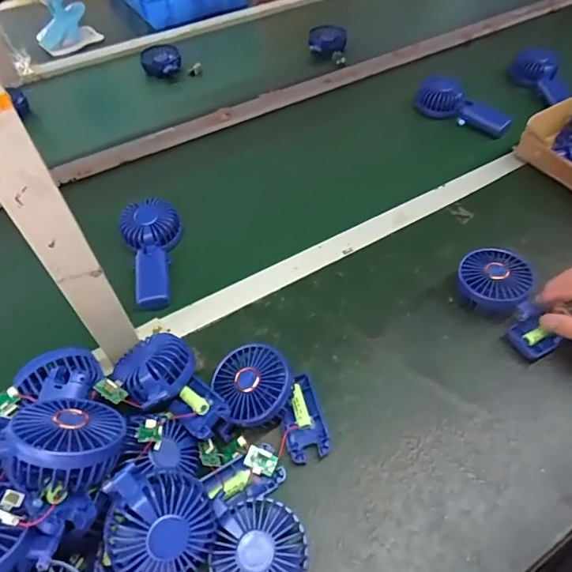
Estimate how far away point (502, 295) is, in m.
0.545
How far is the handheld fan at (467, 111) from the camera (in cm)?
86.7
